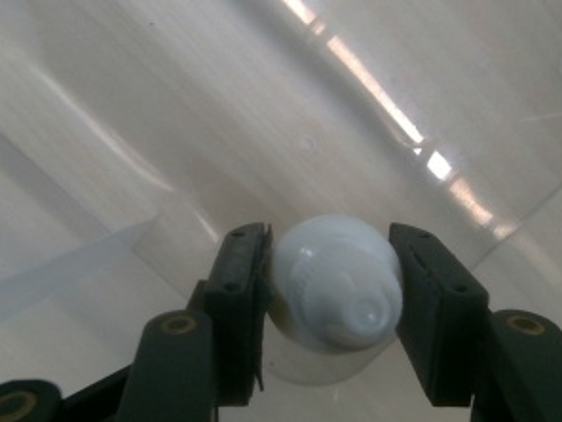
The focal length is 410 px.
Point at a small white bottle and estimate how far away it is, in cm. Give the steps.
Position in the image: (335, 265)
Edges: (277, 296), (400, 305)
Apparent span = √((400 - 277)² + (305 - 296)²) = 123 px
Actual span ≈ 2.5 cm
Distance = focal length · actual span / apparent span = 410 · 2.5 / 123 = 8.3 cm
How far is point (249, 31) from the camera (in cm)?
13.3
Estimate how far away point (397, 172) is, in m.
0.144
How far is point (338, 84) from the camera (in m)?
0.137
